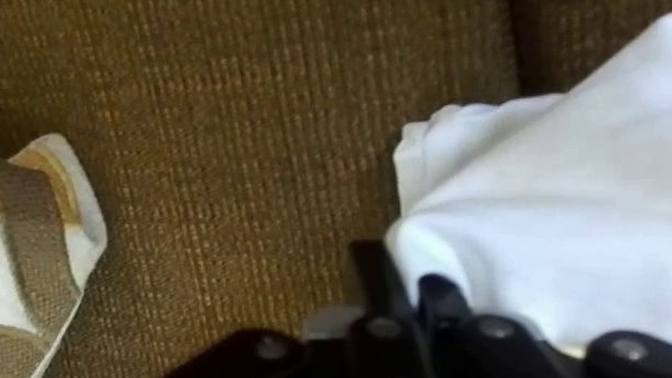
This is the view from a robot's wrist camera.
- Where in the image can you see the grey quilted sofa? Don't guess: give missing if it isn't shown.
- missing
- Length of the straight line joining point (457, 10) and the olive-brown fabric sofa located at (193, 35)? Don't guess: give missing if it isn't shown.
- Approximately 8.1 cm
